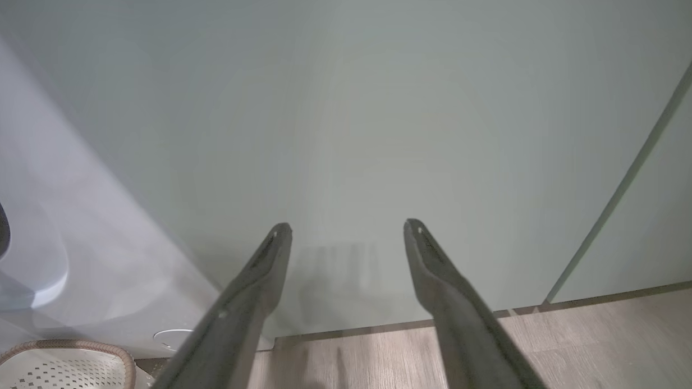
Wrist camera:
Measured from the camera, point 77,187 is 20.2 centimetres away.
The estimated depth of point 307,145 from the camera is 19.0 centimetres.
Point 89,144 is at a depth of 17.9 centimetres.
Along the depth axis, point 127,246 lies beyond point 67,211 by 3.3 centimetres.
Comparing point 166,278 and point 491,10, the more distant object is point 166,278.
